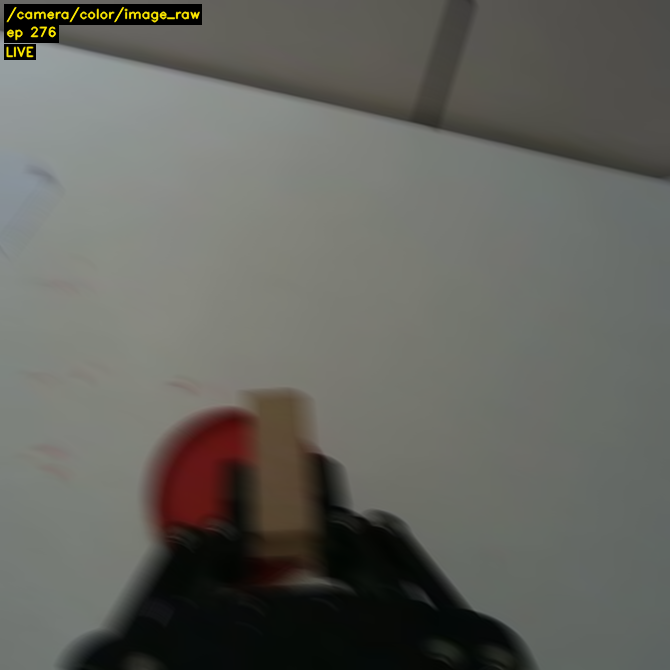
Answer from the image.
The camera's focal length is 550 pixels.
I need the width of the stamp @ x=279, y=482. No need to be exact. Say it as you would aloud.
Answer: two centimetres
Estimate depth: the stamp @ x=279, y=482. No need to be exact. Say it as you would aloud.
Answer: sixteen centimetres
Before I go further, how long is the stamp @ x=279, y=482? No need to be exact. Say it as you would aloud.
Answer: five centimetres
